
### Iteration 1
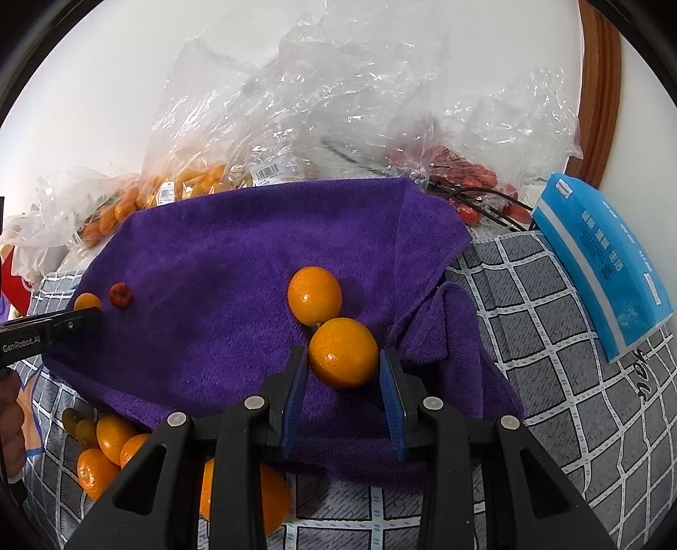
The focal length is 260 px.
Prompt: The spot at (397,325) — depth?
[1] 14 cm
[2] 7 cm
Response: [1]

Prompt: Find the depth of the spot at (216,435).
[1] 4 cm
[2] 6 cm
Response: [2]


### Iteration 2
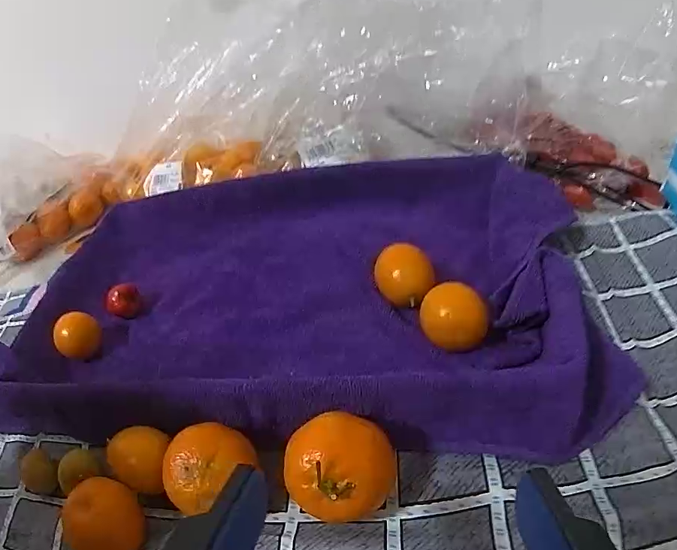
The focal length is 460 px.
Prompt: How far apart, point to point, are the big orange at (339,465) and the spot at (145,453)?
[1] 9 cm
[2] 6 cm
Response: [1]


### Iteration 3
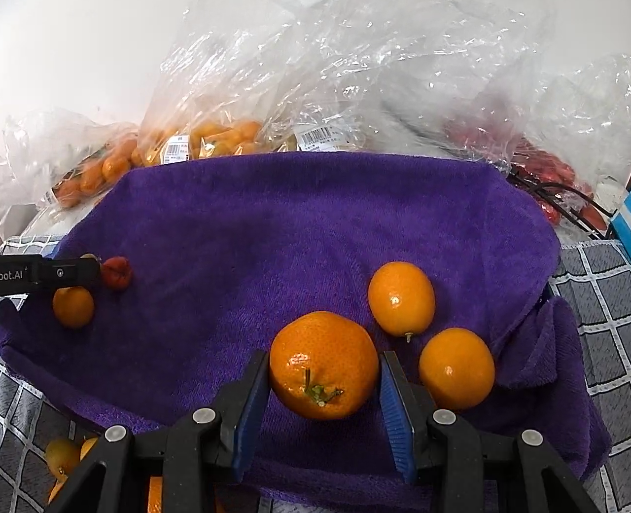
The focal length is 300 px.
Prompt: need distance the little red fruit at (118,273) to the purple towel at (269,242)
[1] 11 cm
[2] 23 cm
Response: [1]

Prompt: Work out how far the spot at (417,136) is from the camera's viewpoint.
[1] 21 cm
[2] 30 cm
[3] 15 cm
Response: [1]

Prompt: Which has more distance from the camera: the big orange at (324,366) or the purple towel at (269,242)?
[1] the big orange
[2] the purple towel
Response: [2]

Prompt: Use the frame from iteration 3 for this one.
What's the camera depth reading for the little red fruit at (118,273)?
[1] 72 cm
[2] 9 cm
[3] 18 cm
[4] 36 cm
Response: [3]


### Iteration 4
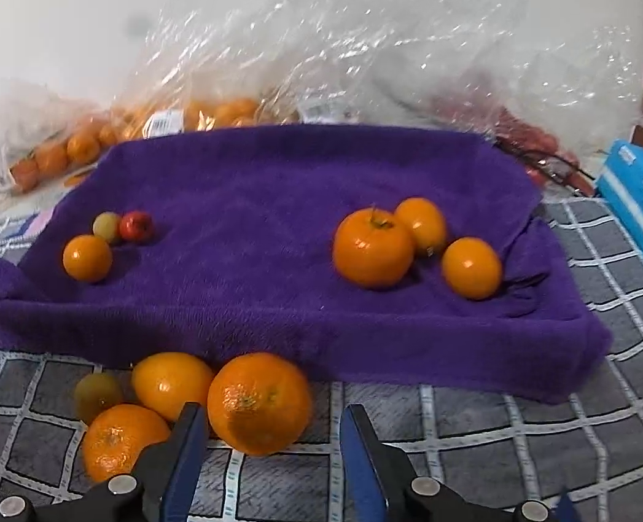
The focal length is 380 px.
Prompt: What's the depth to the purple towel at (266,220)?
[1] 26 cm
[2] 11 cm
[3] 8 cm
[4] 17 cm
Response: [1]


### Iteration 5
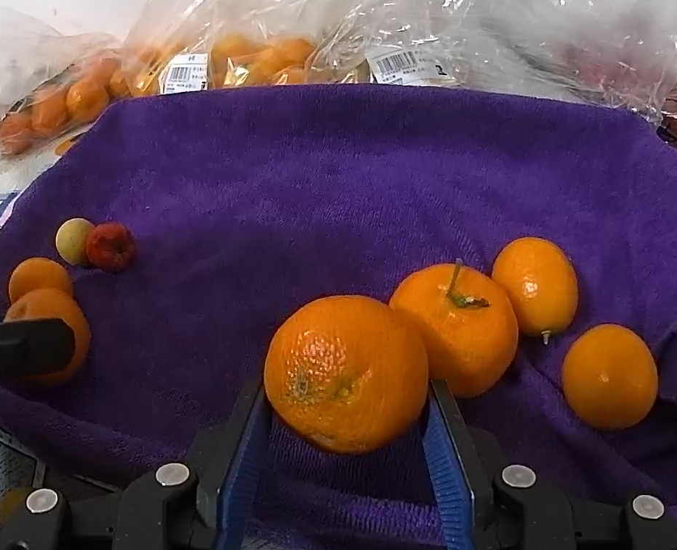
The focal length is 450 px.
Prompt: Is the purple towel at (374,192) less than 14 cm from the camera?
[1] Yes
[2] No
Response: [2]

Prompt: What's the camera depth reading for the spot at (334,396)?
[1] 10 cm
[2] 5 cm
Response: [1]

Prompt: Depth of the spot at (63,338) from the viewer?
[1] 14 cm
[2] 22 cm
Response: [1]

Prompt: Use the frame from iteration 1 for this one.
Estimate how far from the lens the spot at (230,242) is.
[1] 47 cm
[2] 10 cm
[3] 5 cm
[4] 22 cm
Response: [4]

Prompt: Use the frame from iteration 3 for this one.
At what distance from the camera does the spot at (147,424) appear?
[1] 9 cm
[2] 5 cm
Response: [1]

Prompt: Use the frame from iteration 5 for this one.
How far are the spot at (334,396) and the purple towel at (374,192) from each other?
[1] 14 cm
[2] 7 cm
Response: [1]

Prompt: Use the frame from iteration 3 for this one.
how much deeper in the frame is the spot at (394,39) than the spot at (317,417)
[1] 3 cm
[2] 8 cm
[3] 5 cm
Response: [2]

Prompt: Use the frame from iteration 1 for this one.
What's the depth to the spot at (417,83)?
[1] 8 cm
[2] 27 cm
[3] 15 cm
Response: [3]

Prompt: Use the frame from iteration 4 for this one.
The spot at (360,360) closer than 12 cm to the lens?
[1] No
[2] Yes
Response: [1]

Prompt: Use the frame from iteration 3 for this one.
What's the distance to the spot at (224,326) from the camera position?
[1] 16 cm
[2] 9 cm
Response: [1]

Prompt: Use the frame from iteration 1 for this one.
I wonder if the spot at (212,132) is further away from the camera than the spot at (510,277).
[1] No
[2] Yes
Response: [2]

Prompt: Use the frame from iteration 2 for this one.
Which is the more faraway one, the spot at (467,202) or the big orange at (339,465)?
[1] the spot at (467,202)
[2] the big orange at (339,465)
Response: [1]

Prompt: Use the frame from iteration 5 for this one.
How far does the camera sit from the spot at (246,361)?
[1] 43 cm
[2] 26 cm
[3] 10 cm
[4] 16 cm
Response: [4]

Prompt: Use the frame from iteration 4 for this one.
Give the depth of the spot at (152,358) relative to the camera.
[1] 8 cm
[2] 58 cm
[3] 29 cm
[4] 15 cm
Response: [4]

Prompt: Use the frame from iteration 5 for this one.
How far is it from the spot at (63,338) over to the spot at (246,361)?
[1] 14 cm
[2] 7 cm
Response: [2]

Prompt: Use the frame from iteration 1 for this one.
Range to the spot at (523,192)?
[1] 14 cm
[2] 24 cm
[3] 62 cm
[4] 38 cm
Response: [2]

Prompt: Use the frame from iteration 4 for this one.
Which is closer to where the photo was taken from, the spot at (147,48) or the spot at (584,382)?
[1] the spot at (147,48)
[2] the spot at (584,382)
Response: [2]

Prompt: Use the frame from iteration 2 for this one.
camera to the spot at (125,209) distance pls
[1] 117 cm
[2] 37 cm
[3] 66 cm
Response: [2]

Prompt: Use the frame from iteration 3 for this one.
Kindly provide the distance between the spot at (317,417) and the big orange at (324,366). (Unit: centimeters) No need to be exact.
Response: 2 cm.

